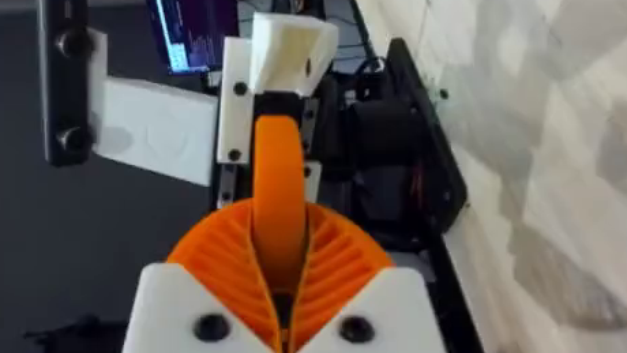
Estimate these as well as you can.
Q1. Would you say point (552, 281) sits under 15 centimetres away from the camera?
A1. No

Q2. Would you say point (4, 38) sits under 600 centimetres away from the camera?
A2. Yes

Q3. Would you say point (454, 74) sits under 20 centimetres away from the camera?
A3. No

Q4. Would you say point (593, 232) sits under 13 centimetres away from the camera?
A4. No

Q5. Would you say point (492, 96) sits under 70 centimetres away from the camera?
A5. Yes

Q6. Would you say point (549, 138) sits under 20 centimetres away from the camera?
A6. No

